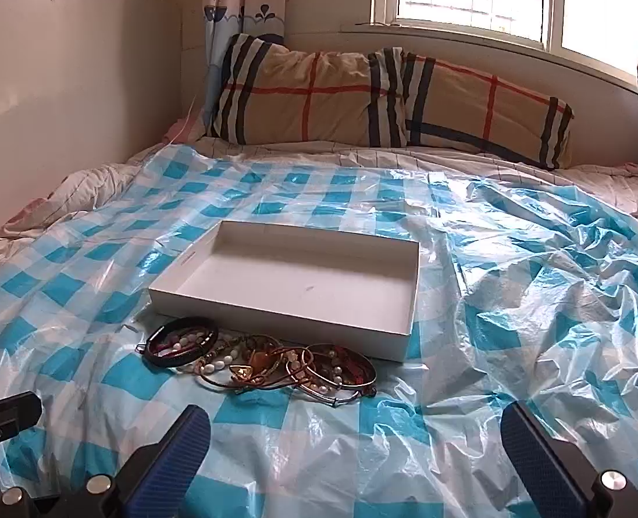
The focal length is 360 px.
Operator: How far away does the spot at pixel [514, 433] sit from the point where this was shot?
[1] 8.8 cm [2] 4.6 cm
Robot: 1
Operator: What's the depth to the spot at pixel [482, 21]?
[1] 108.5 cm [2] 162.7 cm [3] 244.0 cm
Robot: 1
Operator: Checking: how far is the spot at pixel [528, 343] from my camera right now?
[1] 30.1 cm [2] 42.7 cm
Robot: 1
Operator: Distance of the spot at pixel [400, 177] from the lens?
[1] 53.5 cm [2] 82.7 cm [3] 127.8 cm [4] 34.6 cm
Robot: 2
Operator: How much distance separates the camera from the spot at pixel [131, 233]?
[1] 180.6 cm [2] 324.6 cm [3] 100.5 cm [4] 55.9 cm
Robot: 4
